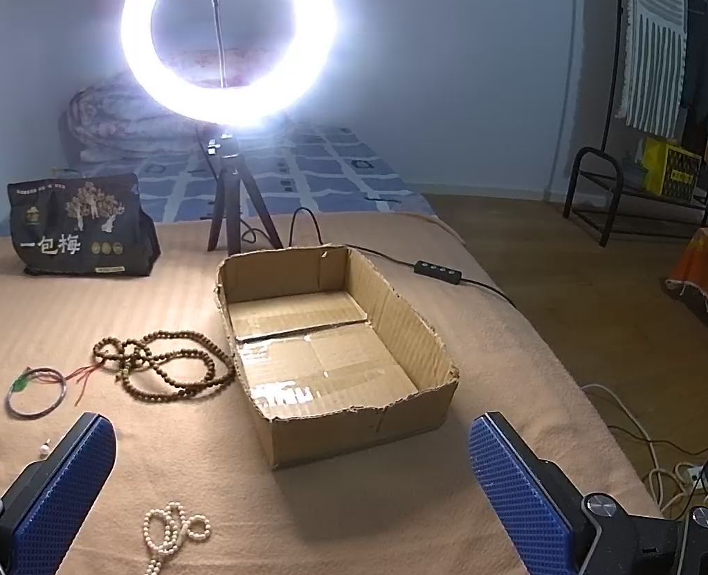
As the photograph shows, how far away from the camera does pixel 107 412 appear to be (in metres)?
0.335

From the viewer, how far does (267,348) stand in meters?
0.433

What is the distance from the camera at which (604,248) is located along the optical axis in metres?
1.661

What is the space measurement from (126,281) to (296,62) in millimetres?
371

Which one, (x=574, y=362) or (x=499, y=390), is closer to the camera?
(x=499, y=390)

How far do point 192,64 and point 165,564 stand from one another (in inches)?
20.69

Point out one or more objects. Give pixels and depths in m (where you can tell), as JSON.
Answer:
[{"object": "pearl strand", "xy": [162, 546]}, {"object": "clothes rack", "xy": [618, 40], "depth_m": 1.347}, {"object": "empty cardboard box", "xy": [336, 345], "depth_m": 0.450}]

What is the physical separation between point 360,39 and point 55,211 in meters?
1.487

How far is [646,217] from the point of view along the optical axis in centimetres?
207.4

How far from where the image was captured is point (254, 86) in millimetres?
465

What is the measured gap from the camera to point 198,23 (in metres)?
0.419

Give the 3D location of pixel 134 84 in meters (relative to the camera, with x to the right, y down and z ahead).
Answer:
(-0.629, -0.614, 1.036)

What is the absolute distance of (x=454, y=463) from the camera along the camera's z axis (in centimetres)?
33.5

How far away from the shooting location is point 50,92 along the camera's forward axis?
3.044 ft

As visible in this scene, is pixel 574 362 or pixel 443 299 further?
pixel 574 362

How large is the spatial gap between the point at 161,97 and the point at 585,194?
7.553 ft

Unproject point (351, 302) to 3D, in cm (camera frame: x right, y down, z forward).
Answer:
(-0.3, 1.8, 52.2)

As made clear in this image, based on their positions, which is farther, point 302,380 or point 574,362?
point 574,362
